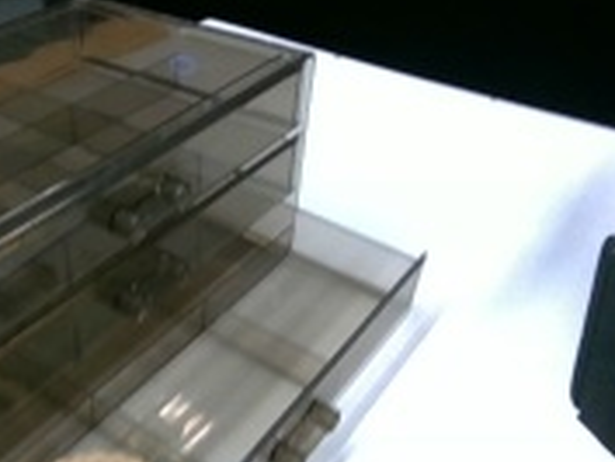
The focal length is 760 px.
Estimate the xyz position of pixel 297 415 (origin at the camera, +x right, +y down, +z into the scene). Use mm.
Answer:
(-4, 66, 267)

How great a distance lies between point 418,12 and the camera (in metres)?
0.78

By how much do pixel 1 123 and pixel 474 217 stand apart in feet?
0.83

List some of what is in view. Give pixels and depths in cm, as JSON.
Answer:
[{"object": "small handle", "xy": [304, 429], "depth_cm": 27.1}]

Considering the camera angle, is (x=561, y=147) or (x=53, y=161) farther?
(x=561, y=147)

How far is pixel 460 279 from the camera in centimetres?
38.9

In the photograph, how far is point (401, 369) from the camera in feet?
1.08

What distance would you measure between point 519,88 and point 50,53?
20.29 inches

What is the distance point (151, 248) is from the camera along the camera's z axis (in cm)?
27.1

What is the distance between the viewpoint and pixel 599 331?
0.331ft

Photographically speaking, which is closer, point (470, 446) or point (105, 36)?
point (470, 446)

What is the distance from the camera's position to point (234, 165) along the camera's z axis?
11.99 inches

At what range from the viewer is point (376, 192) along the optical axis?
44.8 centimetres

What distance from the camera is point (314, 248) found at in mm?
375

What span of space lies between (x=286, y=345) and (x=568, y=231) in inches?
7.38

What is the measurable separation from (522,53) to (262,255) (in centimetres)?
47.2

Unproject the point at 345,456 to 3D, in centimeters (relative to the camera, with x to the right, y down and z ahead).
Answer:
(1.4, 8.6, 28.6)

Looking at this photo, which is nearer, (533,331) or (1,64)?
(1,64)
